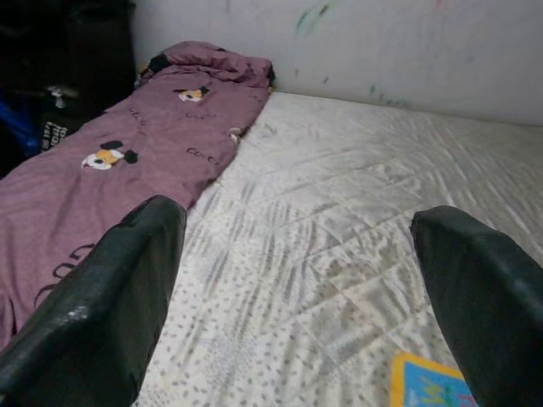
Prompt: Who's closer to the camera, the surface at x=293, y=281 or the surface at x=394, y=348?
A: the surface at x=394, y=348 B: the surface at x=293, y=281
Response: A: the surface at x=394, y=348

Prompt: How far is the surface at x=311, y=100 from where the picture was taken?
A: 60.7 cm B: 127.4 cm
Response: B: 127.4 cm

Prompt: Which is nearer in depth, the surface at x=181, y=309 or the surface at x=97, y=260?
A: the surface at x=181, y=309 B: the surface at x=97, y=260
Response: B: the surface at x=97, y=260

